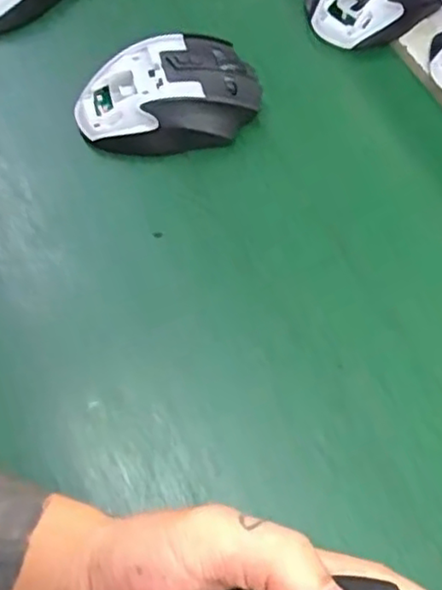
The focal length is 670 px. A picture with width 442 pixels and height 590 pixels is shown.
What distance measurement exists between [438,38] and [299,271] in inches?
8.54

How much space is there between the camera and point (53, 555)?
25.2cm

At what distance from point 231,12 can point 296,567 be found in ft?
1.314

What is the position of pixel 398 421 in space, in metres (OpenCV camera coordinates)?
(0.094, 0.067, 0.358)

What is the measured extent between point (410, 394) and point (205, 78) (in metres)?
0.224

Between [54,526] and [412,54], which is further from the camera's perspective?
[412,54]

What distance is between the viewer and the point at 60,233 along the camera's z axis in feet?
1.296

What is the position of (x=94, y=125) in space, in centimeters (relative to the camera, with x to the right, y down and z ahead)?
(-7.9, -10.6, 41.4)

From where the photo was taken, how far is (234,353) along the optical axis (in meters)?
0.377

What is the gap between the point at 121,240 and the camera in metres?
0.397

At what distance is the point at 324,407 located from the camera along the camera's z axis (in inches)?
14.27

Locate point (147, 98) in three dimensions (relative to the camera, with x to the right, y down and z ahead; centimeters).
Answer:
(-4.5, -12.0, 40.2)

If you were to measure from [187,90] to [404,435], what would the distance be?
0.774 feet

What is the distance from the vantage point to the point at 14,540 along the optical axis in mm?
256

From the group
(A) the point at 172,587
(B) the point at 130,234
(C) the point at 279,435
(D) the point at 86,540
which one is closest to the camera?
(A) the point at 172,587

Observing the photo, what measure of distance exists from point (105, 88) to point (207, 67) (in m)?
0.067

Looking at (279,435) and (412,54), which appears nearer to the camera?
(279,435)

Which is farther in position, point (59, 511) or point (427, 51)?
point (427, 51)

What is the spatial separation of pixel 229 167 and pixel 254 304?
0.093m

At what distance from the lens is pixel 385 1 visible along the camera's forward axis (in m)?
0.457

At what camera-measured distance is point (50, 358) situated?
0.385 meters

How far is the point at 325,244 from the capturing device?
39.6 centimetres

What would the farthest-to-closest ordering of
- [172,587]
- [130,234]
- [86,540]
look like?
[130,234] > [86,540] > [172,587]
